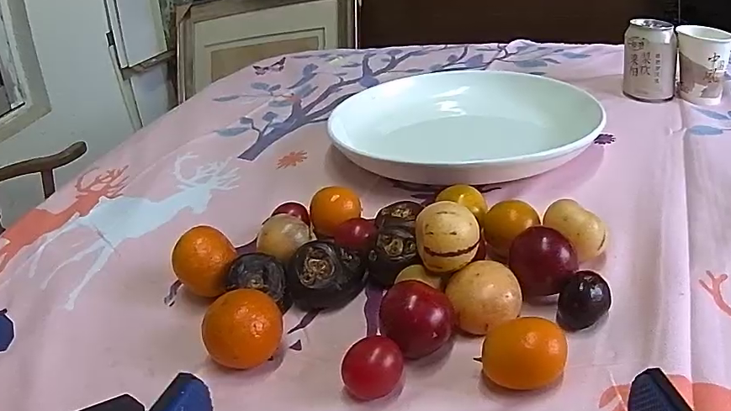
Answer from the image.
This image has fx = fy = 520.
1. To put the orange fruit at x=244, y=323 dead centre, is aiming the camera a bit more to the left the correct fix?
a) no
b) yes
b
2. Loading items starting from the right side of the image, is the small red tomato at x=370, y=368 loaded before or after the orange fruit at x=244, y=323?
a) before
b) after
a
